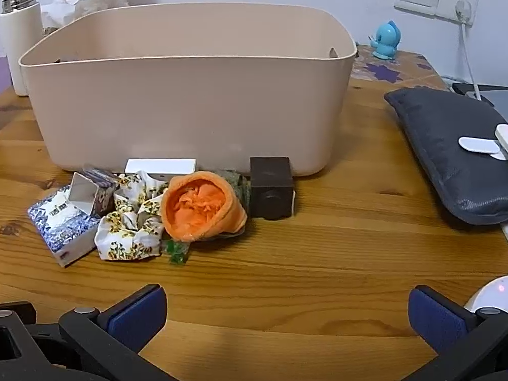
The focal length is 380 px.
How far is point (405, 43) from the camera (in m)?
0.708
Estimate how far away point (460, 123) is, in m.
0.367
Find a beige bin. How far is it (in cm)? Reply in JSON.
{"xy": [214, 83], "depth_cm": 26.2}
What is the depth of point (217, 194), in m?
0.261
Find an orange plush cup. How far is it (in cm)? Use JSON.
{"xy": [200, 207], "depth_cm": 25.8}
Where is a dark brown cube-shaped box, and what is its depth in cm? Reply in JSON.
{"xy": [270, 175], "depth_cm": 29.6}
